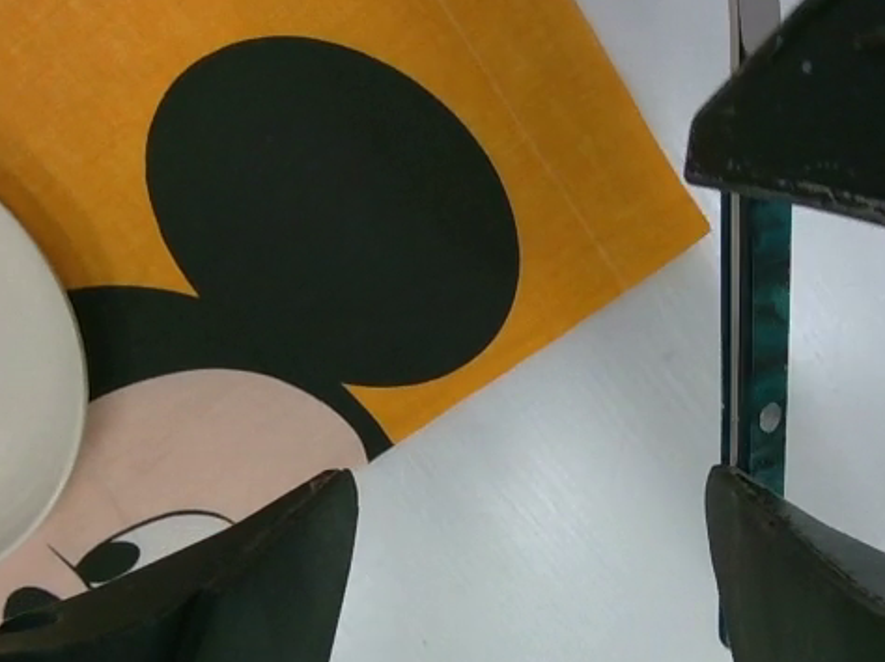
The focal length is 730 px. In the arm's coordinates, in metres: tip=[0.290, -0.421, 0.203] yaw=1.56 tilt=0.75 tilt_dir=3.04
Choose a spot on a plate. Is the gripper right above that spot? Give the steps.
Plate: pixel (2, 385)
Going straight down, the gripper lands at: (501, 389)
Offset right in the image ≈ -0.218 m
Offset up in the image ≈ 0.004 m
Image right, in the arm's axes = (cos(yaw), sin(yaw)) = (cos(1.56), sin(1.56)) = (0.011, 1.000)
Image up, in the arm's axes = (-sin(yaw), cos(yaw)) = (-1.000, 0.011)
Move = offset right · image right + offset up · image up = -0.218 · (0.011, 1.000) + 0.004 · (-1.000, 0.011) = (-0.006, -0.218) m
New position = tip + move = (0.290, -0.421) + (-0.006, -0.218) = (0.284, -0.639) m
Distance to move = √((-0.006)² + (-0.218)²) = 0.218 m
Lined up (within 0.02 m)? 0.218 ≥ 0.02, so no
